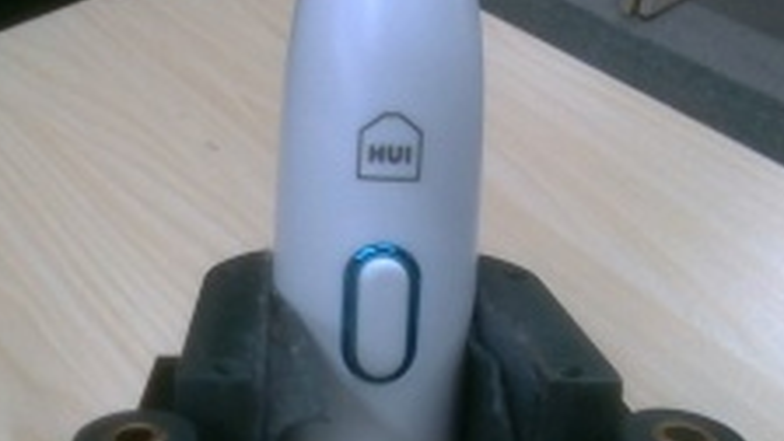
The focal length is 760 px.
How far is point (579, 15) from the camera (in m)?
1.589
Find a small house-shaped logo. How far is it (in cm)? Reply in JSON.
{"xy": [390, 148], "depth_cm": 8.2}
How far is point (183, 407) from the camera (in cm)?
7.3
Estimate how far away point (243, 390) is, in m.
0.072
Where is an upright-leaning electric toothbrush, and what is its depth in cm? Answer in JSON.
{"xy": [383, 103], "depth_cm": 8.1}
